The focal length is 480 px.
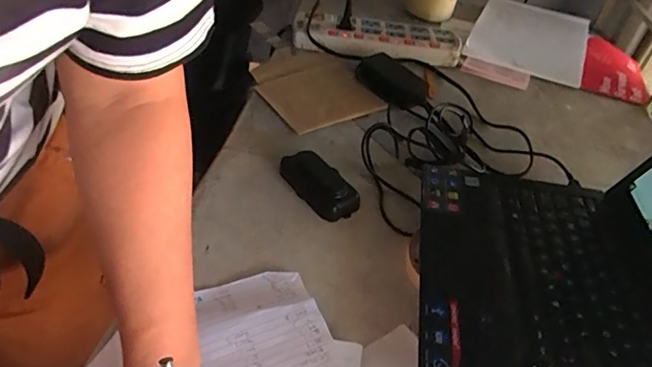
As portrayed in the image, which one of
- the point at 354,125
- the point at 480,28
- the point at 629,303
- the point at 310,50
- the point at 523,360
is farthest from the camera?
the point at 480,28

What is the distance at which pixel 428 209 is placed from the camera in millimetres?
498

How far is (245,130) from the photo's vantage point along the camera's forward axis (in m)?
0.631

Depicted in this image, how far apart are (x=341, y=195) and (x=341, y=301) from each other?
128 mm

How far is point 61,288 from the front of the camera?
526mm

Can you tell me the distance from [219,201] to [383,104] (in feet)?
0.919

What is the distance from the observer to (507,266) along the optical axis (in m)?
0.447

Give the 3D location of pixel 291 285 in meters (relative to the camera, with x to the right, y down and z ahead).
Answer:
(-0.032, 0.094, 0.442)

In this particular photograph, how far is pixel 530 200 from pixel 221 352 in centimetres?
35.5

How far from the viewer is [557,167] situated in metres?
0.585

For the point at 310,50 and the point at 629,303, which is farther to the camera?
the point at 310,50

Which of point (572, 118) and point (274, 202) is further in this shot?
point (572, 118)

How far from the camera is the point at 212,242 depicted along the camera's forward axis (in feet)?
1.572

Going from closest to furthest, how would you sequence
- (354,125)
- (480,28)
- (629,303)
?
1. (629,303)
2. (354,125)
3. (480,28)

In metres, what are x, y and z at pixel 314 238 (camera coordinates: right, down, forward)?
(-0.012, 0.058, 0.500)

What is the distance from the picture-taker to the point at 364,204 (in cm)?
54.3

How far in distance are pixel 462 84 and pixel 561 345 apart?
45.7 cm

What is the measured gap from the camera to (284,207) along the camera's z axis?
53.6 centimetres

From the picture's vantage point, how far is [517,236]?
47.9 centimetres

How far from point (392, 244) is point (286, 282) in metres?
0.122

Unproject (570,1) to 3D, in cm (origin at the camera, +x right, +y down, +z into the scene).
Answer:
(53.4, -39.8, 104.7)

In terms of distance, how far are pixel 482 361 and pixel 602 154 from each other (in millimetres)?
418

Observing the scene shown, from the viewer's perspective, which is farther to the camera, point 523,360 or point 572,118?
point 572,118
